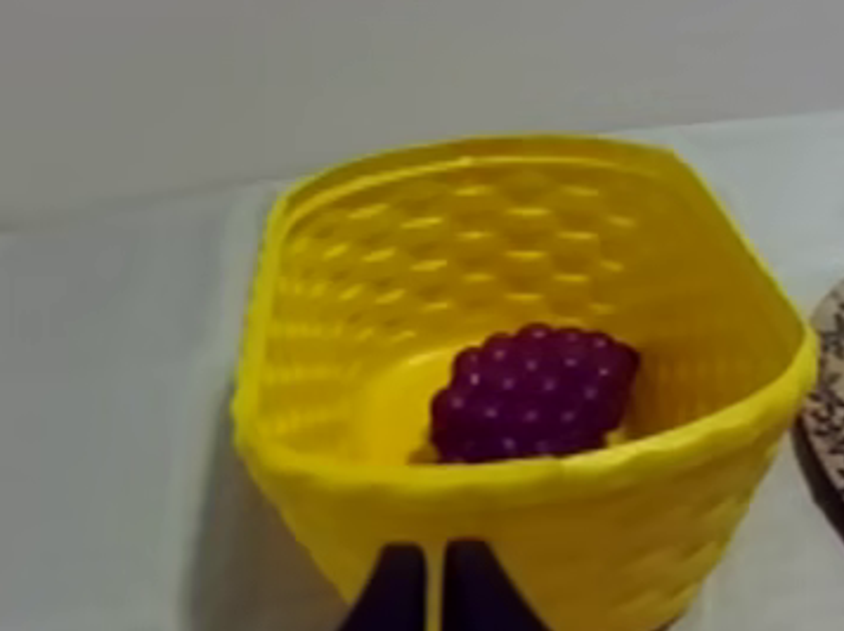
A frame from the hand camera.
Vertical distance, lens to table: 28.7 cm
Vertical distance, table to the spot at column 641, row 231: 7.0 cm
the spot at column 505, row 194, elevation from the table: 8.2 cm
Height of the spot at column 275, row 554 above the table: 0.0 cm
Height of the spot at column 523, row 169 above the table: 9.5 cm
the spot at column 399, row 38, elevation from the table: 9.4 cm
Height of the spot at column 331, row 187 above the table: 10.5 cm
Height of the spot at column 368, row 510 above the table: 10.4 cm
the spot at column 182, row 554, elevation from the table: 0.0 cm
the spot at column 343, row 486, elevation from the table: 11.2 cm
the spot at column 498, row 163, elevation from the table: 9.9 cm
